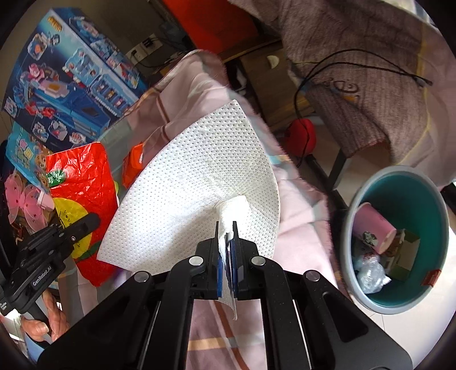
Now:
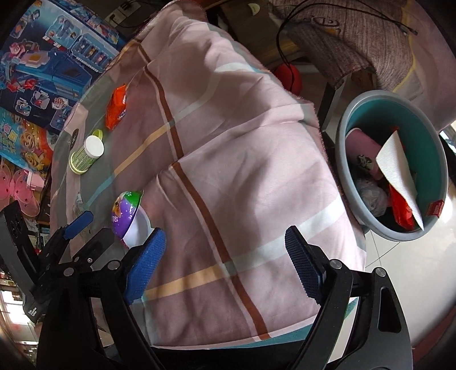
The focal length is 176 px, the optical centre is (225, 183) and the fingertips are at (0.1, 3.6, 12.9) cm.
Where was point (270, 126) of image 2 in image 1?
[280, 238]
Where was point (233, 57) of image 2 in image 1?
[252, 141]
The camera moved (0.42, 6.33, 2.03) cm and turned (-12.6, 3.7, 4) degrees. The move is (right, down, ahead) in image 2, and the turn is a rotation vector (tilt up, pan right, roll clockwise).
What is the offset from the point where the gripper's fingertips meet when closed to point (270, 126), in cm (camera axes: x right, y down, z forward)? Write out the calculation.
Same point in image 1: (280, 238)
Lens distortion: too large to triangulate
Depth by eye ≈ 14.4 cm
Right of the camera ≈ 3.9 cm
Down from the camera ≈ -5.0 cm
From the fingertips = (right, down, depth) - fingertips = (3.9, -5.0, 14.4) - (0.1, 3.6, 12.9) = (3.8, -8.6, 1.5) cm
Is that point where the fingertips would close? no
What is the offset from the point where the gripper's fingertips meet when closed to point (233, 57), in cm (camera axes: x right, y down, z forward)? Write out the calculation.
Same point in image 1: (252, 141)
Lens distortion: too large to triangulate
Depth by eye ≈ 17.8 cm
Right of the camera ≈ 1.0 cm
Down from the camera ≈ -15.9 cm
From the fingertips = (right, down, depth) - fingertips = (1.0, -15.9, 17.8) - (0.1, 3.6, 12.9) = (0.9, -19.5, 4.9) cm
Is that point where the fingertips would close? no
